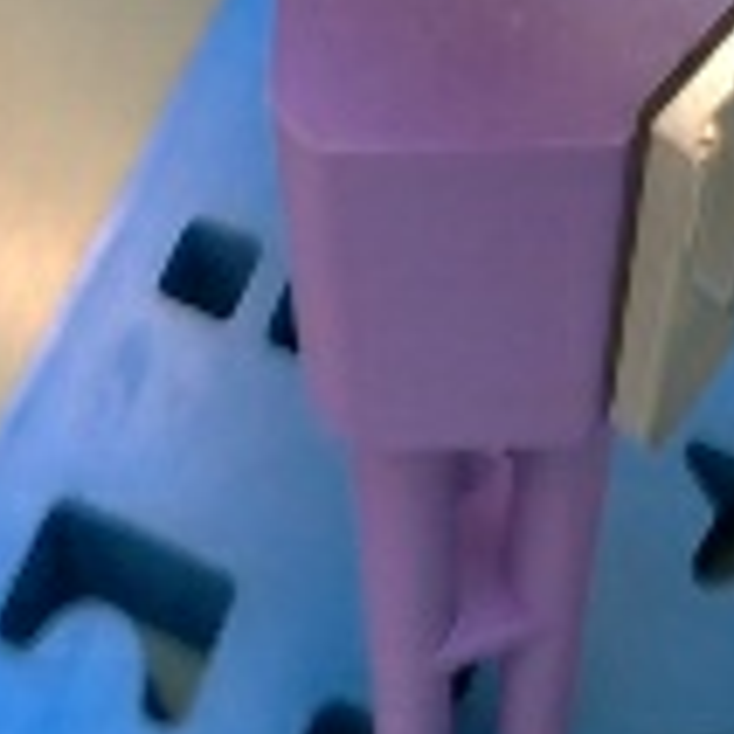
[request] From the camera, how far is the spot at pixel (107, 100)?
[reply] about 39.6 cm
